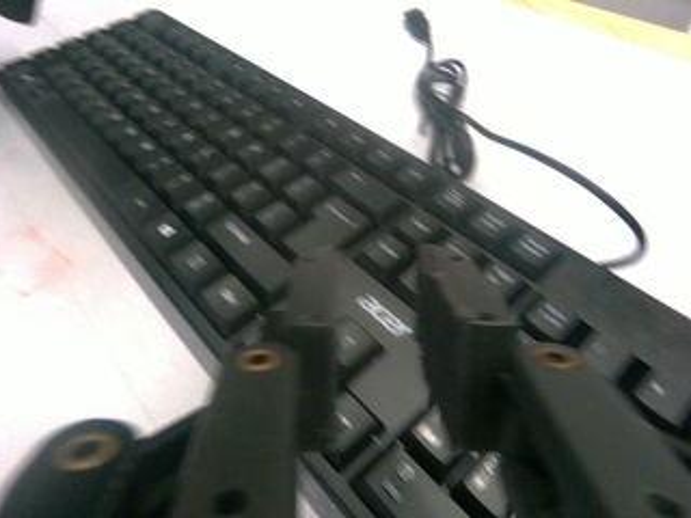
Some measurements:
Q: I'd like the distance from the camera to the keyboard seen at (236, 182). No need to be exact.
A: About 21 cm
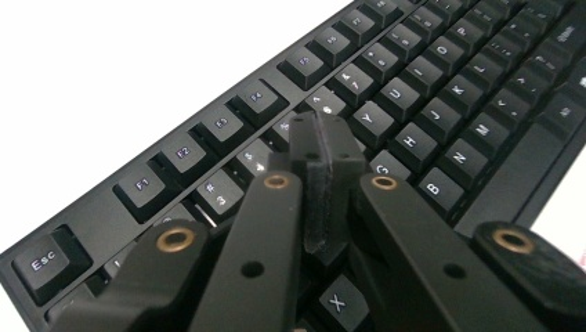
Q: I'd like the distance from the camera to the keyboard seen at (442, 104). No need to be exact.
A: About 13 cm
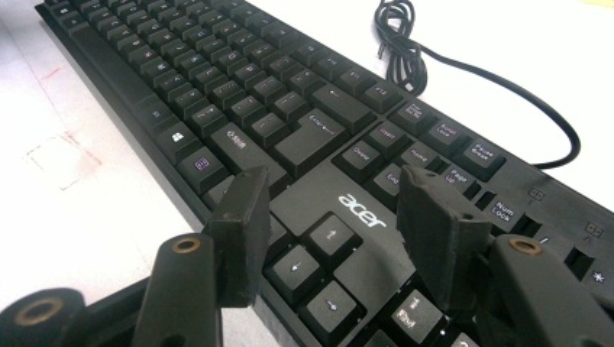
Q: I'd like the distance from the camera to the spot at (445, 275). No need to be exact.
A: About 7 cm
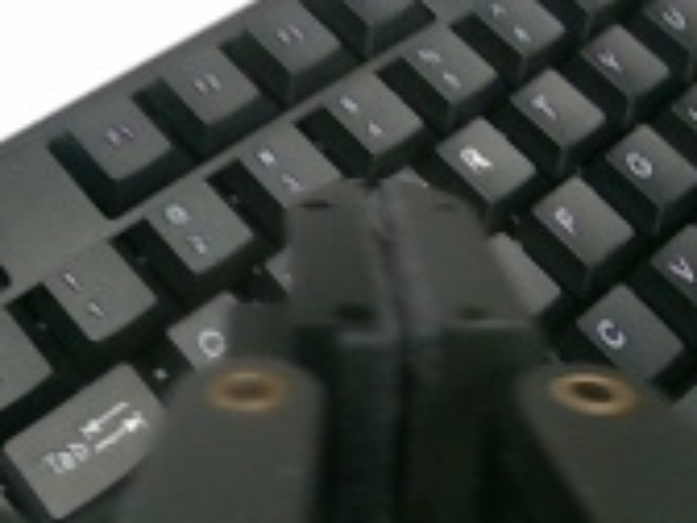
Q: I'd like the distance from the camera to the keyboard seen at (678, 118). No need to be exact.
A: About 17 cm
